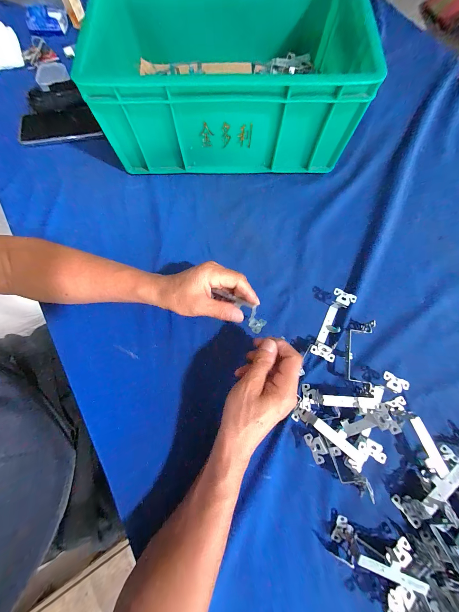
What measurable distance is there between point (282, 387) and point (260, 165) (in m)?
0.383

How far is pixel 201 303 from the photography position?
0.910ft

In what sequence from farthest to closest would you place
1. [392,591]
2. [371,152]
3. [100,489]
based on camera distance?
[371,152] > [100,489] > [392,591]

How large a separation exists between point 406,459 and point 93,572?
3.460 ft

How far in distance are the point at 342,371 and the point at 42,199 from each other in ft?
1.913

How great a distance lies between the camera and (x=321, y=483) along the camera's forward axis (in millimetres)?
280

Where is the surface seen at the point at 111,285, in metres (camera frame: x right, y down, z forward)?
(-0.164, -0.029, 0.301)

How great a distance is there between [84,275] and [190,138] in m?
0.270

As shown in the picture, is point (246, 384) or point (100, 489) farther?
point (100, 489)

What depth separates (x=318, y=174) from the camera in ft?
1.329

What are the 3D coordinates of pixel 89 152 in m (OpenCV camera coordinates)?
(-0.275, -0.300, 0.424)

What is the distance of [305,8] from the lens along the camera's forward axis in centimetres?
39.8

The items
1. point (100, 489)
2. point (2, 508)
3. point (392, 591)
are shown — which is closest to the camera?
point (2, 508)

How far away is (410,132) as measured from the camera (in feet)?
1.396

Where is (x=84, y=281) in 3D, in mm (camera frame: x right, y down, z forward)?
(-201, -33, 302)

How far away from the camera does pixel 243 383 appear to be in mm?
245

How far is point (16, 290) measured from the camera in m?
0.299

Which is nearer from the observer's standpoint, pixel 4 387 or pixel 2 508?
pixel 2 508

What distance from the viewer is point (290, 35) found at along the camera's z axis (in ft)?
1.428

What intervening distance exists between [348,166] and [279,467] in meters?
0.514

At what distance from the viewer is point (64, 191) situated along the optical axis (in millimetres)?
403

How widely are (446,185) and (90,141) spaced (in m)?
0.673
